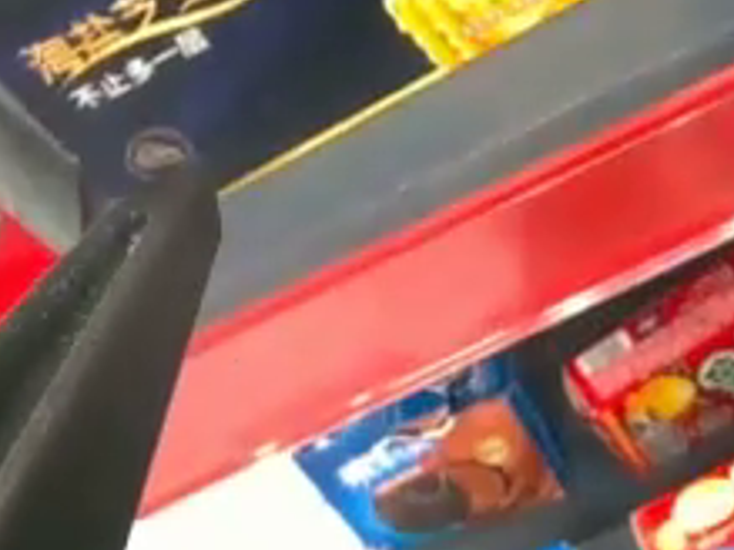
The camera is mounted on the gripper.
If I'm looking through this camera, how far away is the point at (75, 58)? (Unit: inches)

Approximately 10.2 inches.

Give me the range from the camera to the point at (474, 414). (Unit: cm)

Approximately 58.9 centimeters.

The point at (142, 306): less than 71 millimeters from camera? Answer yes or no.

No.

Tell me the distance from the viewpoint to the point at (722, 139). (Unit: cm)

Approximately 25.4 centimeters.

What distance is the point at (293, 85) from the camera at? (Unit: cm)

Approximately 27.6 centimeters.

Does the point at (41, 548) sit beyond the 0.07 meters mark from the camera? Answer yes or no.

Yes.

